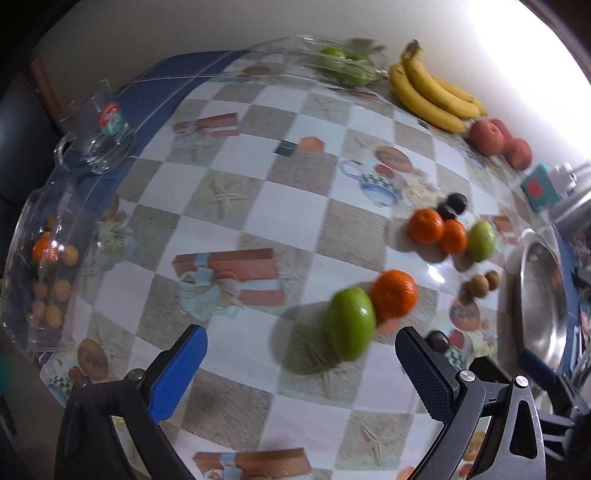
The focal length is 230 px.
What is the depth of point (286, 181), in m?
0.217
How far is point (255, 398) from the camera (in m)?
0.152
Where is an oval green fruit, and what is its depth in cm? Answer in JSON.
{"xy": [349, 314], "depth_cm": 14.8}
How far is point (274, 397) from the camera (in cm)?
15.4
